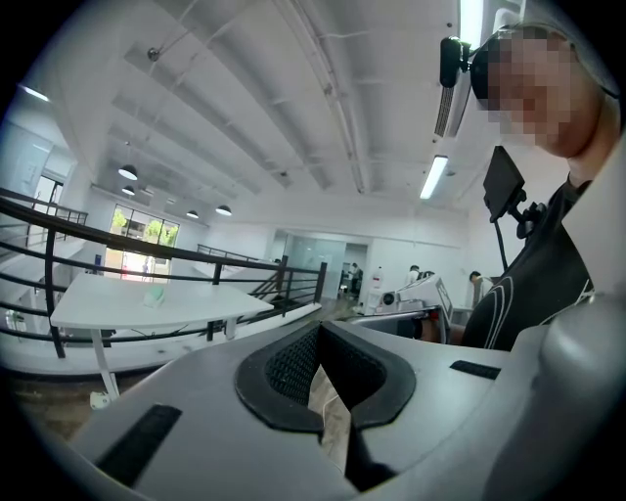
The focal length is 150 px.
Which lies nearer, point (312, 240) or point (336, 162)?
point (336, 162)

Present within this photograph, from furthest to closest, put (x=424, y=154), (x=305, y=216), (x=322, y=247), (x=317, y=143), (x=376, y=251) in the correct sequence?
(x=322, y=247) → (x=305, y=216) → (x=376, y=251) → (x=317, y=143) → (x=424, y=154)

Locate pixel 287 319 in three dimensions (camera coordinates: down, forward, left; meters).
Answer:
(1.401, 2.771, 0.590)

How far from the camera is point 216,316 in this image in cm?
78.0

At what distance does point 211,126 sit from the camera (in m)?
2.660

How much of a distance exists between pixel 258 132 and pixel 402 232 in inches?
184.50

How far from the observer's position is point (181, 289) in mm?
907

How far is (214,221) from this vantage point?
737.0 centimetres

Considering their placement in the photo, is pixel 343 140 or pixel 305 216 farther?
pixel 305 216

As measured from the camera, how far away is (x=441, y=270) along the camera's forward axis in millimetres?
3247

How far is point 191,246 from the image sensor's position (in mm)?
6808

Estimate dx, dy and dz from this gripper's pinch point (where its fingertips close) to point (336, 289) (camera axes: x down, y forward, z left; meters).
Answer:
(1.709, 6.311, -0.898)

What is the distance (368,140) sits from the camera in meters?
2.597

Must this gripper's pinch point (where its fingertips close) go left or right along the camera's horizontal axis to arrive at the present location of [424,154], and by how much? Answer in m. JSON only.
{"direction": "right", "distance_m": 2.272}

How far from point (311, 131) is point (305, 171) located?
5.437 feet

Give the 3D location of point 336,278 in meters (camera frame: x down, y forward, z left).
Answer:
(1.295, 6.532, -0.915)

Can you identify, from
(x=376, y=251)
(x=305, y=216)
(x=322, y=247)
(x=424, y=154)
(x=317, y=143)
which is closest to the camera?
(x=424, y=154)

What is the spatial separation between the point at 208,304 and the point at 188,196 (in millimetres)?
8411

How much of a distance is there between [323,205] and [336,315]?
3.624 metres

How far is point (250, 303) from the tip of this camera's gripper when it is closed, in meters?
1.216

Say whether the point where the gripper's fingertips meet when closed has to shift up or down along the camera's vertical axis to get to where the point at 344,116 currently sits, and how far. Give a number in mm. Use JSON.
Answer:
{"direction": "up", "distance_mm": 2265}

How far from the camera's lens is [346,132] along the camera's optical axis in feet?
7.462

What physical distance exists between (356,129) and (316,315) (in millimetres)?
4261

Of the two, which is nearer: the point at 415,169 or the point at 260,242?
the point at 415,169

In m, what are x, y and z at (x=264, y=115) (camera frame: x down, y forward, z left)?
(-2.900, 2.461, 1.126)

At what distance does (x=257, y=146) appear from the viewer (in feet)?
11.695

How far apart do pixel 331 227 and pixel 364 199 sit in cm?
142.5
